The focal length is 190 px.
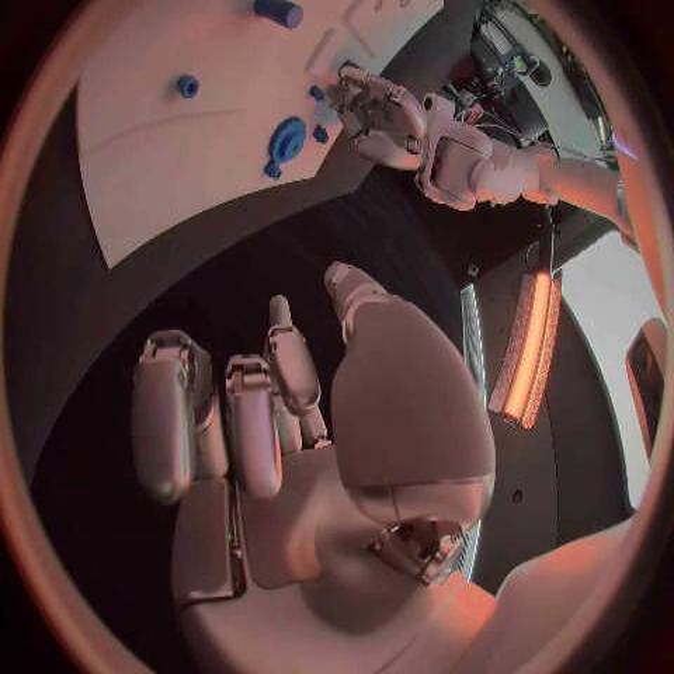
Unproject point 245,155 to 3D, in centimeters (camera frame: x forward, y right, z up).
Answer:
(17.9, -10.7, 18.0)

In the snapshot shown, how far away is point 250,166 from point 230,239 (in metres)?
0.138

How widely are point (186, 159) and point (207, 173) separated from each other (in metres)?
0.037

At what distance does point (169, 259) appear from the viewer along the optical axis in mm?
197

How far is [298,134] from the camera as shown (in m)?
0.199

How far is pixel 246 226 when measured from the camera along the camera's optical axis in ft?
1.067

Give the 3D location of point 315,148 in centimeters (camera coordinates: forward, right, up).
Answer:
(28.1, -3.0, 27.5)

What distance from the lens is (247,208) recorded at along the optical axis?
285 millimetres

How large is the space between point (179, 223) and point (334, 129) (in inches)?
11.48

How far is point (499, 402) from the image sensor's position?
36.2cm

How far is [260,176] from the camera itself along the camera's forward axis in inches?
9.29

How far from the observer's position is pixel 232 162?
17.2 centimetres

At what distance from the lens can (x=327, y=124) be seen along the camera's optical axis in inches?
9.62

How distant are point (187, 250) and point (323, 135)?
10.11 inches
